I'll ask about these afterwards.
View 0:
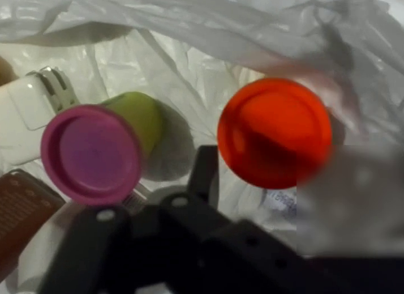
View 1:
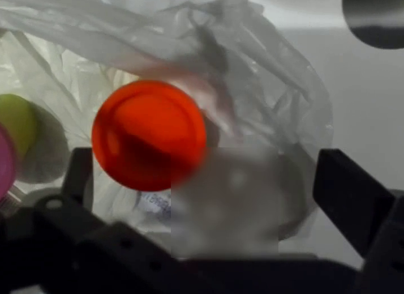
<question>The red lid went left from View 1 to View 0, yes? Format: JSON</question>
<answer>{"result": "no"}</answer>
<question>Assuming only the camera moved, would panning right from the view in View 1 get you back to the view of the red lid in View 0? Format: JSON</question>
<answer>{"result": "no"}</answer>
